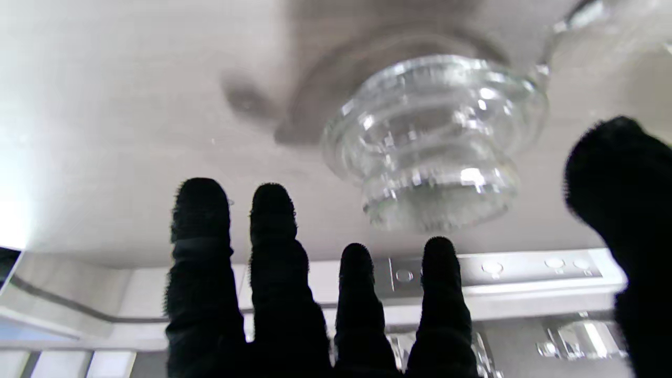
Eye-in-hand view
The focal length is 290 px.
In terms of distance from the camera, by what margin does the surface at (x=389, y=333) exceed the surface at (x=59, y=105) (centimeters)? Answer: 29.5 centimeters
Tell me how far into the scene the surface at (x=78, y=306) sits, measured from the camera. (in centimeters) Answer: 42.0 centimeters
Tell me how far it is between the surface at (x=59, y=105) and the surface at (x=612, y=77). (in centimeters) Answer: 23.2 centimeters
